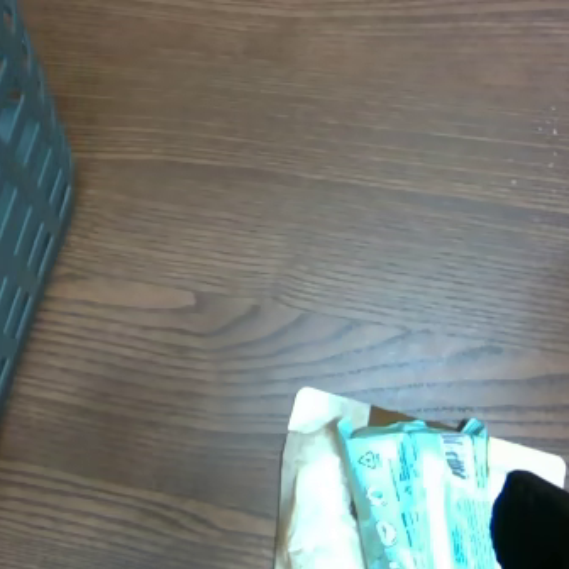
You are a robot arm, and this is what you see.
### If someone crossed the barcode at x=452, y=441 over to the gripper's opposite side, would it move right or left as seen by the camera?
left

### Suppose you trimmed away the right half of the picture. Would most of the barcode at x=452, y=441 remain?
no

